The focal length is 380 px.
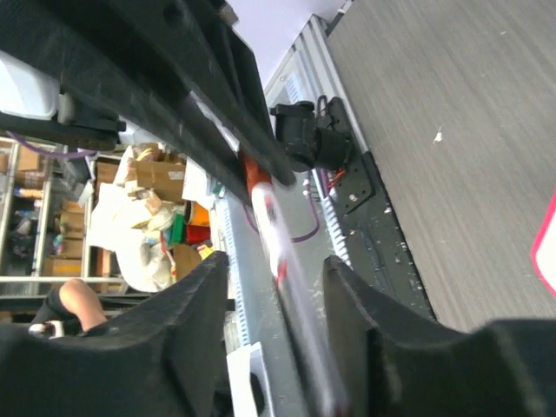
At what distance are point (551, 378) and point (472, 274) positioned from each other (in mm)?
428

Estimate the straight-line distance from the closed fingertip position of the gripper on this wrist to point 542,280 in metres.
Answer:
0.324

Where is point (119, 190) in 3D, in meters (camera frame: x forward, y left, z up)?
(3.298, 1.384, 0.154)

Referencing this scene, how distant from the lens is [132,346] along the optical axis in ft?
0.159

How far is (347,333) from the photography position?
85 mm

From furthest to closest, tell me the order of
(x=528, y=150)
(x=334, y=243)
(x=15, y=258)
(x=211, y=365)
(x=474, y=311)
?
(x=15, y=258) → (x=334, y=243) → (x=474, y=311) → (x=528, y=150) → (x=211, y=365)

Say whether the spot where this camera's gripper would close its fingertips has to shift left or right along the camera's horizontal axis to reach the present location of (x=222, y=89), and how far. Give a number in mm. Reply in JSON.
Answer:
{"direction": "left", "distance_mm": 20}

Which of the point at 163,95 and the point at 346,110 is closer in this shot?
the point at 163,95

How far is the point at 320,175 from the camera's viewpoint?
26.17 inches

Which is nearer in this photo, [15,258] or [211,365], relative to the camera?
[211,365]

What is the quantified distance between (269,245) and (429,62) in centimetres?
45.5

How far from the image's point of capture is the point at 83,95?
14.1 cm

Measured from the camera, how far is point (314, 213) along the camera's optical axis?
2.169 feet

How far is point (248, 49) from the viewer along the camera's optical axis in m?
0.192

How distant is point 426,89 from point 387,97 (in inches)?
2.74

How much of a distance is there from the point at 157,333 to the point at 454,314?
429 millimetres

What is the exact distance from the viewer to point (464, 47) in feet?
1.461

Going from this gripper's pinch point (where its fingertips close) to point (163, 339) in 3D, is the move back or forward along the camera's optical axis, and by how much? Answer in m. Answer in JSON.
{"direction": "back", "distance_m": 0.085}

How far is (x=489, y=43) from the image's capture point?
418mm

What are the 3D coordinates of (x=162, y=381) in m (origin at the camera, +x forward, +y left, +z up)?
(0.060, 0.019, -0.028)

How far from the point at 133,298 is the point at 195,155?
12.243 feet

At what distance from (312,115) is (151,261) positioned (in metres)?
2.873

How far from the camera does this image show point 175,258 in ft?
9.547

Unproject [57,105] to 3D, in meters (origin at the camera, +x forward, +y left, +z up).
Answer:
(0.414, 0.241, 0.113)

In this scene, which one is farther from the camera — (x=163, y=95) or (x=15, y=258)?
(x=15, y=258)

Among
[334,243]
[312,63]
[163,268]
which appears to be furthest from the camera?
[163,268]

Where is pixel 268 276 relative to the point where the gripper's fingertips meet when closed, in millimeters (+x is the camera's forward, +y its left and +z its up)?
(628, 19, -121)
